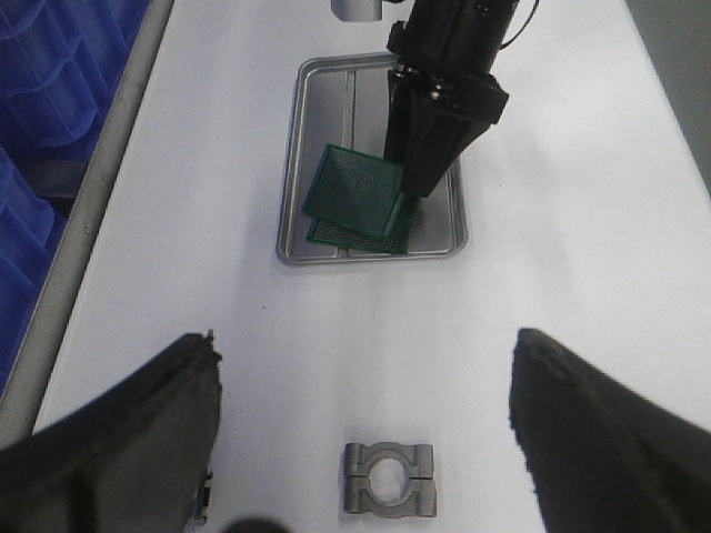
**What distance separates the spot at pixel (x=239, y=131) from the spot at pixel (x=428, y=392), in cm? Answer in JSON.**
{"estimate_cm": 29.7}

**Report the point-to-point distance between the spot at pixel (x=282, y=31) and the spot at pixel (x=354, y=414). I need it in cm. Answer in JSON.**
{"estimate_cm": 41.5}

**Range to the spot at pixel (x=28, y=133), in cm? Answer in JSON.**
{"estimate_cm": 44.6}

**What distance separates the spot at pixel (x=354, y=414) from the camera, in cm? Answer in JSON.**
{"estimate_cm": 35.2}

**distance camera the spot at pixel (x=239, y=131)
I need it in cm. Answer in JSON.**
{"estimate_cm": 50.9}

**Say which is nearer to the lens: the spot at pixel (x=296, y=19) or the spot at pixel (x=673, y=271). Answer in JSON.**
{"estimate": "spot at pixel (x=673, y=271)"}

